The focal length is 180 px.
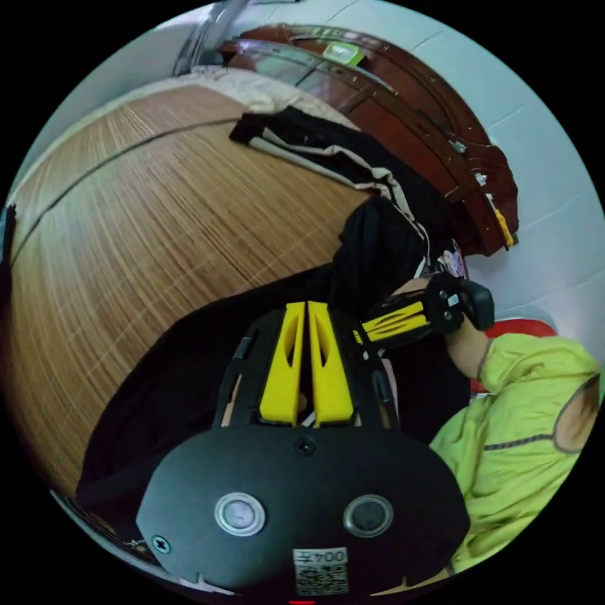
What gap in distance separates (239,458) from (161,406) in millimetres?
221

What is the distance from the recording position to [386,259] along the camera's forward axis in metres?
0.38

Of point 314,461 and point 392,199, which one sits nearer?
point 314,461

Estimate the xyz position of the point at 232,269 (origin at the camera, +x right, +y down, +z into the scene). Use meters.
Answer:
(-0.117, -0.061, 0.262)

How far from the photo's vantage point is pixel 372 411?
0.197 feet

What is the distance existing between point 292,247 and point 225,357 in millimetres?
220

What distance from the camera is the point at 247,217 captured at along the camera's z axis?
0.967 feet

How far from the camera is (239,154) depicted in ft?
1.07

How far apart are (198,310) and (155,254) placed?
0.12 metres

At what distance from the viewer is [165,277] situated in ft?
0.70

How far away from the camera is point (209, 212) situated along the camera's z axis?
265 millimetres

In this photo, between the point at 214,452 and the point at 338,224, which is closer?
the point at 214,452

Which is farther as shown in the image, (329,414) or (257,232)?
(257,232)

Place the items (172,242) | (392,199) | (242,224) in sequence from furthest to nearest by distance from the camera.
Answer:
(392,199)
(242,224)
(172,242)

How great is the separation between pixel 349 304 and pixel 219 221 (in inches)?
10.80

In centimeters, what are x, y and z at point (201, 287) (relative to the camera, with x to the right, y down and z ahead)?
(-15.6, -3.1, 23.6)

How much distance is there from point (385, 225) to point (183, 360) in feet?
1.64

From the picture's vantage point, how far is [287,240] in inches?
12.53

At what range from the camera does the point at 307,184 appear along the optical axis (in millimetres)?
392

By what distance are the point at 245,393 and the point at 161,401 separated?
210mm

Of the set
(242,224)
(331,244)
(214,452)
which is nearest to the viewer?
(214,452)

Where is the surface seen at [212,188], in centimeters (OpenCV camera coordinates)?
(-18.7, -23.9, 27.7)

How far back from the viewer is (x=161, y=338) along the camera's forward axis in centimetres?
19.2
